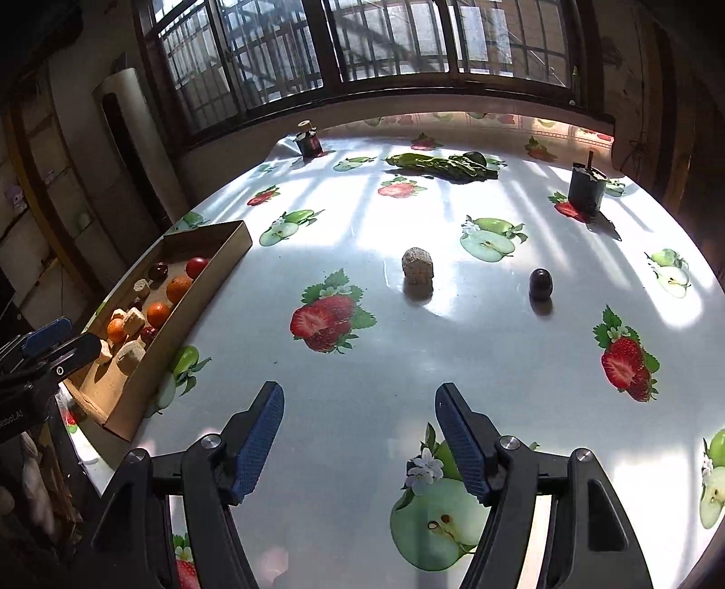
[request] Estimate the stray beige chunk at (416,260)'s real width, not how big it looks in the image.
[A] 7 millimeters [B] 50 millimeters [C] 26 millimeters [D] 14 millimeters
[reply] C
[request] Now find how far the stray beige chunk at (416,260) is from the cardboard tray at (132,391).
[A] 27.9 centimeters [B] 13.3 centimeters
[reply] A
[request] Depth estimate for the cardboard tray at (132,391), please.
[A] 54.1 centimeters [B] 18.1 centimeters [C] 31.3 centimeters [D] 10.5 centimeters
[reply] B
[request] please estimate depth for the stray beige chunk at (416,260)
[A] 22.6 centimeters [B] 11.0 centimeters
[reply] A
